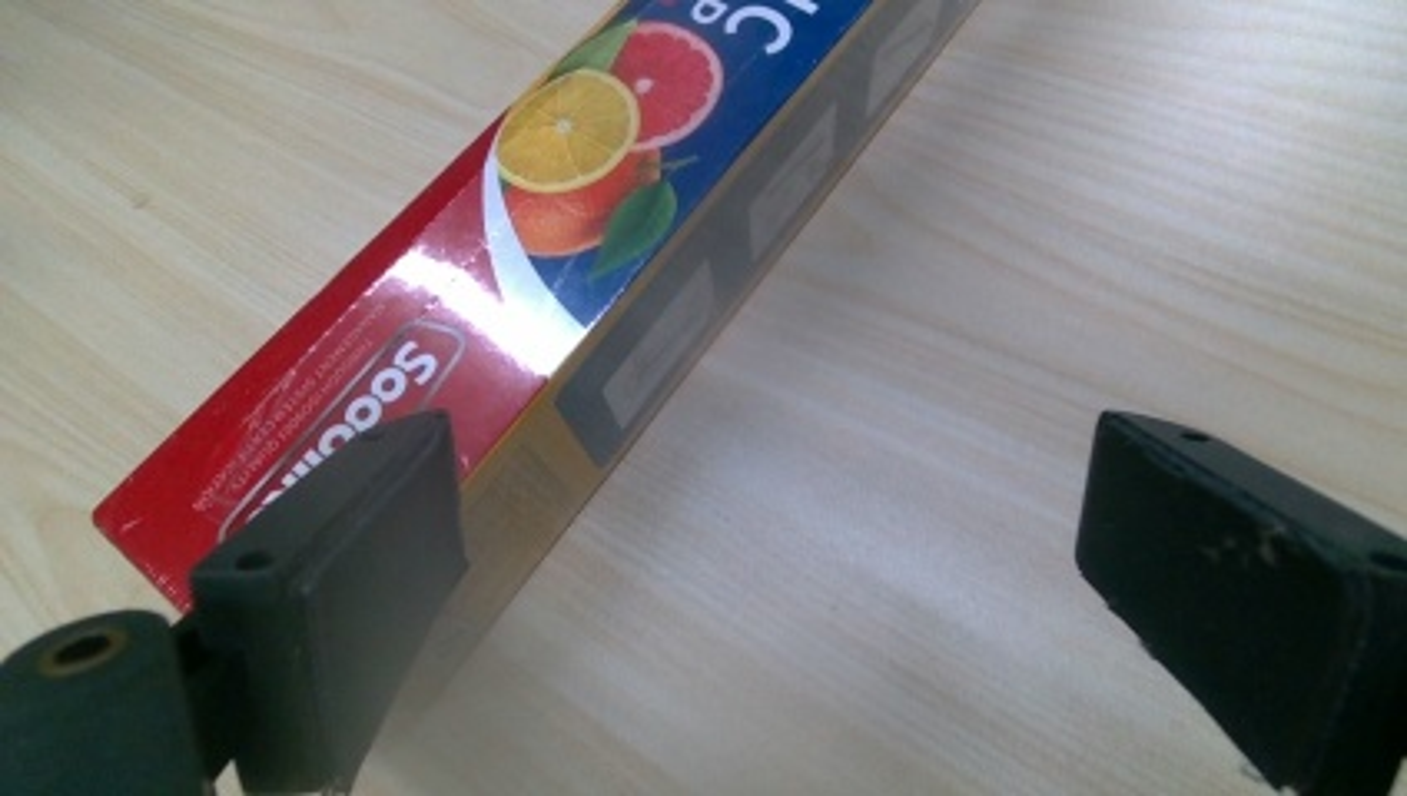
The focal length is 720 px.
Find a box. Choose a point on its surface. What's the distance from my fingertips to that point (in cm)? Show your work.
Where the fingertips would meet: at (759, 439), depth: about 11.2 cm
Box: at (525, 310), depth: about 12.7 cm
Ahead = object depth - fingertip depth = 12.7 - 11.2 = 1.5 cm
Right of the fingertips: about -4.0 cm
Down from the fingertips: about -2.2 cm
Straight-line distance = sqrt(ahead^2 + right^2 + down^2) = sqrt(1.5^2 + (-4.0)^2 + (-2.2)^2) = 4.8 cm
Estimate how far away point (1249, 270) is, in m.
0.18
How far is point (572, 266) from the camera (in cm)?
13.0
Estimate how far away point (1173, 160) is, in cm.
19.1
